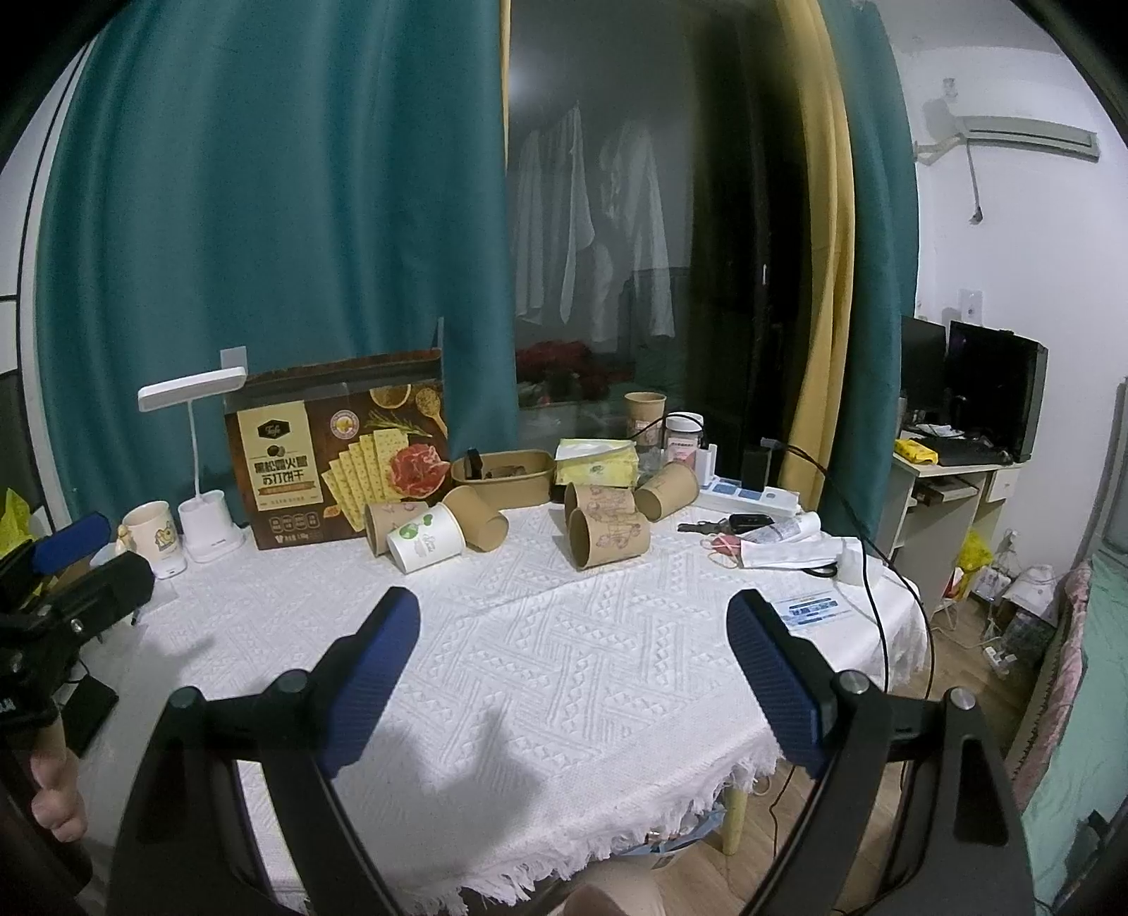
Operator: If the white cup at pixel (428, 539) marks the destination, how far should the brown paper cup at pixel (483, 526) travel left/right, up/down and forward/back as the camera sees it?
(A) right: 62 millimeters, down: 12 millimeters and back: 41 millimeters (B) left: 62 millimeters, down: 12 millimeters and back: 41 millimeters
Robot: B
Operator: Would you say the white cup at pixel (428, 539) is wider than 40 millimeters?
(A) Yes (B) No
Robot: A
